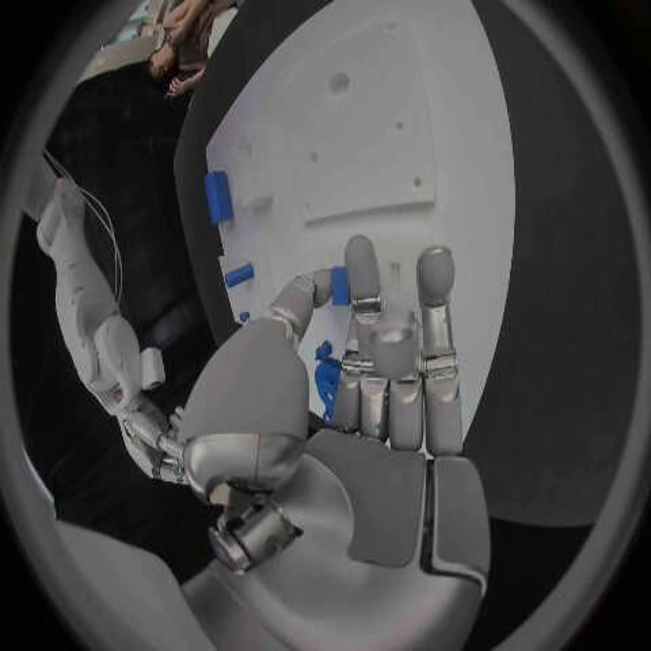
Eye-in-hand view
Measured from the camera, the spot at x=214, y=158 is 20 centimetres away.
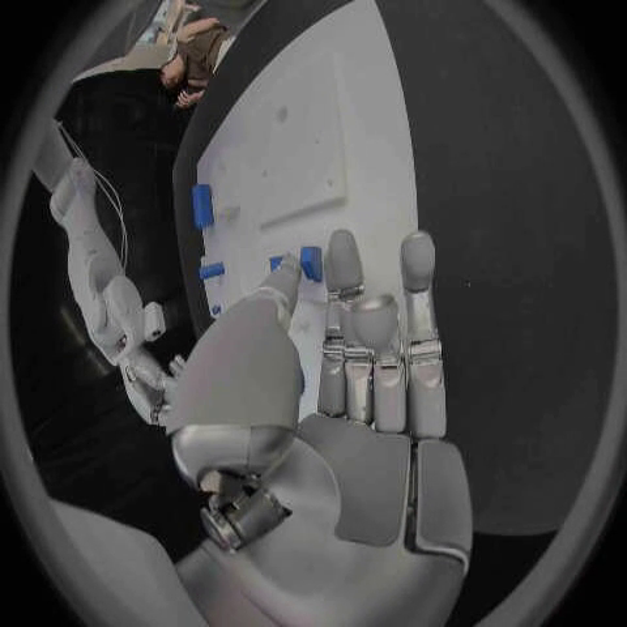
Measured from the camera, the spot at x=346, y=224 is 14 centimetres away.
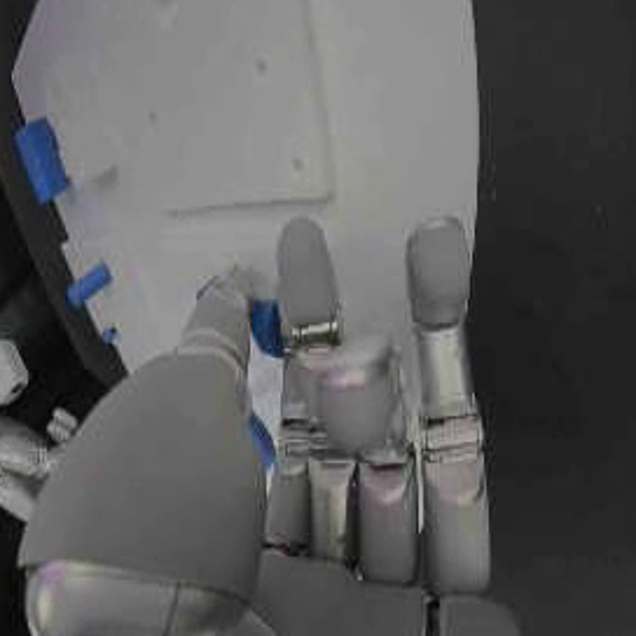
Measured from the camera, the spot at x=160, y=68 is 13 centimetres away.
